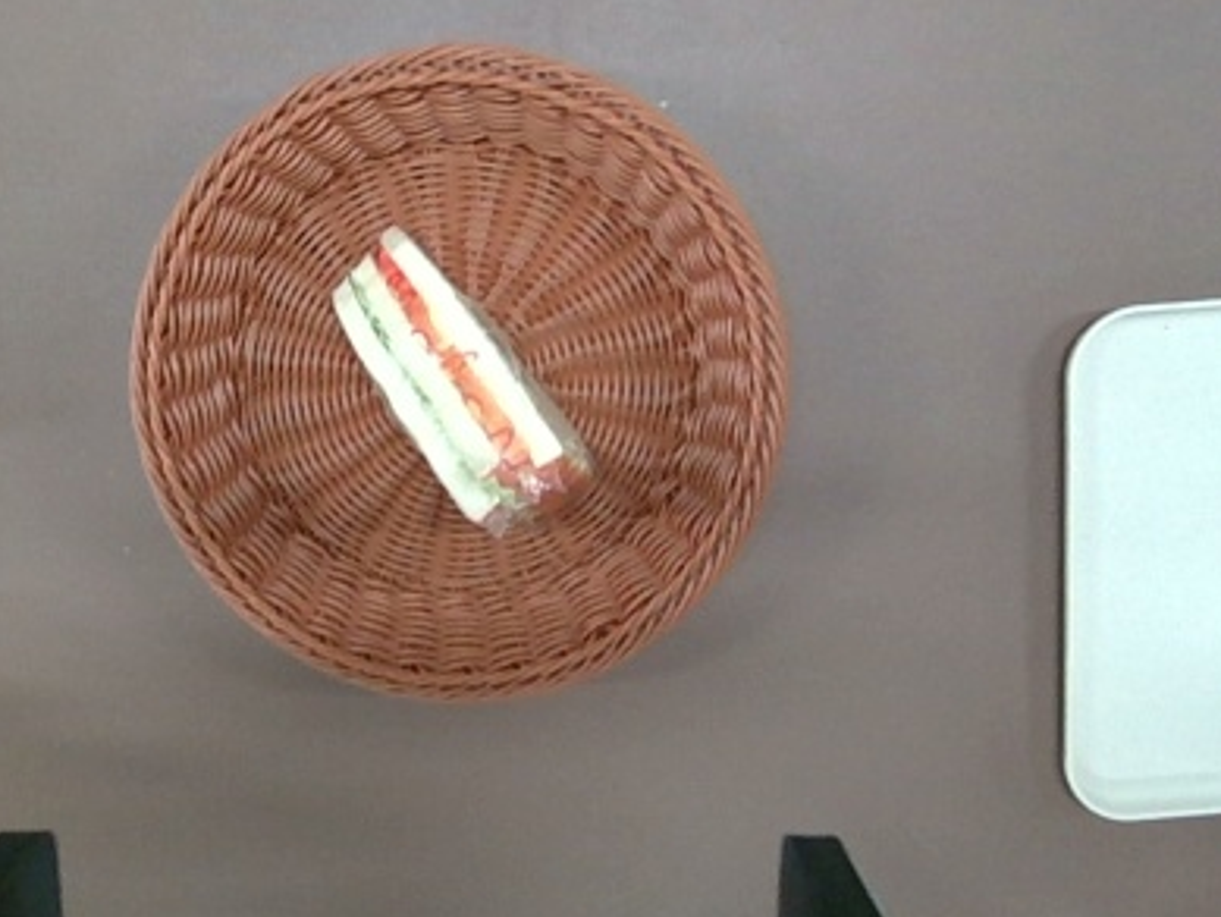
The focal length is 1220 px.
Prompt: Can I get the width of the small triangular white-bread sandwich at (488, 428)? In centimetres, please. No need to be exact. Write numbers in words.
Response: five centimetres

Prompt: Can I get the width of the basket at (557, 196)? In centimetres, please. No need to be exact. Write numbers in words.
Response: twenty-nine centimetres

Prompt: Find the depth of the small triangular white-bread sandwich at (488, 428). In centimetres, please. No need to be exact. Write numbers in words.
Response: forty-eight centimetres

Prompt: Distance of the basket at (557, 196) from the lens? In centimetres, please. No need to be exact. Write numbers in words.
Response: fifty-seven centimetres

